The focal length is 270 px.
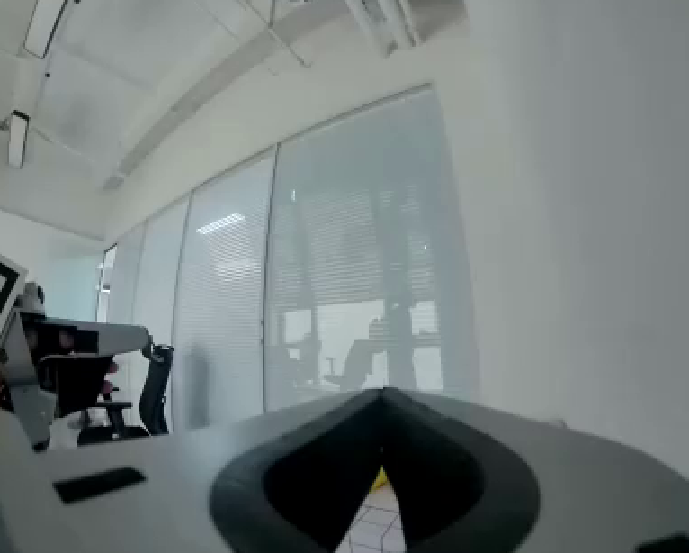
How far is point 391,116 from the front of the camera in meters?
1.264

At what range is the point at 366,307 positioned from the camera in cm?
117.0

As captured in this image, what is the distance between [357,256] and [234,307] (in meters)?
0.870

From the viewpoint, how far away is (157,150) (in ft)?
10.128

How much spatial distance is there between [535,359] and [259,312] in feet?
4.357

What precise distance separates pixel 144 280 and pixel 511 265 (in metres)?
3.094

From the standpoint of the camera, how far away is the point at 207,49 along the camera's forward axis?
1.815 meters

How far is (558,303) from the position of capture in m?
0.758

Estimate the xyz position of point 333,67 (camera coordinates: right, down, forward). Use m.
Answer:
(-0.110, -1.413, 1.562)

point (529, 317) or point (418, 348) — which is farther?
point (418, 348)

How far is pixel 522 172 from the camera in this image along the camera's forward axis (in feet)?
2.880

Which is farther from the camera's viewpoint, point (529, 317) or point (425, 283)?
point (425, 283)

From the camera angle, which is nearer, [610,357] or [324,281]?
[610,357]

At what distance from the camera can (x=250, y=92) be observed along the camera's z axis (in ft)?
6.746

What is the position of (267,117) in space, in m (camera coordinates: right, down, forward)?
(-0.601, -1.163, 1.823)

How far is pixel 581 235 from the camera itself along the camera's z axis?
0.529 metres

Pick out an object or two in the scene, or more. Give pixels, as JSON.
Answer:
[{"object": "yellow cob", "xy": [378, 483]}]

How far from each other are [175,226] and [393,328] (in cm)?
220.7
